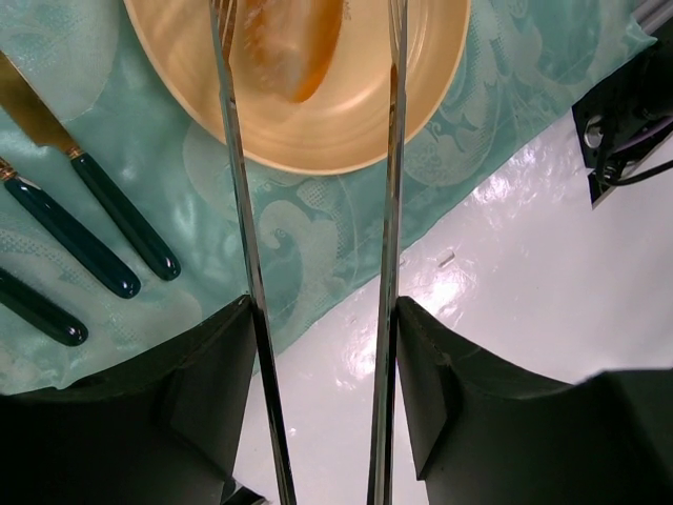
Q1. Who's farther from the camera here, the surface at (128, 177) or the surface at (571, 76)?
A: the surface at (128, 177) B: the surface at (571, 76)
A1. B

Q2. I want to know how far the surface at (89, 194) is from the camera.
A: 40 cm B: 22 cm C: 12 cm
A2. B

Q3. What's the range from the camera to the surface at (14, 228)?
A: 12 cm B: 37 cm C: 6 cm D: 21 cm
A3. D

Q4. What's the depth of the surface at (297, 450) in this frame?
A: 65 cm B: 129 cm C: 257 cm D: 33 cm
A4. D

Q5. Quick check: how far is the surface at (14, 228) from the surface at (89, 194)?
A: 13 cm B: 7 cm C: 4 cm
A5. C

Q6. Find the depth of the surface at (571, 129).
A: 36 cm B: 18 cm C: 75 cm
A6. A

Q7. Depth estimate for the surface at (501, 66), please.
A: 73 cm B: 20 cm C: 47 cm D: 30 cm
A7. D

